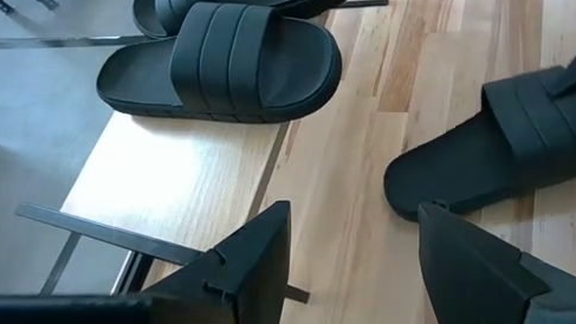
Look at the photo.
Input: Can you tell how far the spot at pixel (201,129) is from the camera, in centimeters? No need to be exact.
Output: Approx. 36 cm.
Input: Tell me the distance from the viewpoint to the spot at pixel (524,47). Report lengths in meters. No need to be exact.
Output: Approx. 0.42 m.
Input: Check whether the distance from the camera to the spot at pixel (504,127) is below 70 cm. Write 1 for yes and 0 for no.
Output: 1
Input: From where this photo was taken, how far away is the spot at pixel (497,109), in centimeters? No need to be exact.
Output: Approx. 33 cm.
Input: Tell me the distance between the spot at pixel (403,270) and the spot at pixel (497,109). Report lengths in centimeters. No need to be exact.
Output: Approx. 18 cm.
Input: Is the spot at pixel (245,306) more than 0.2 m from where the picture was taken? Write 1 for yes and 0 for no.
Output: 0
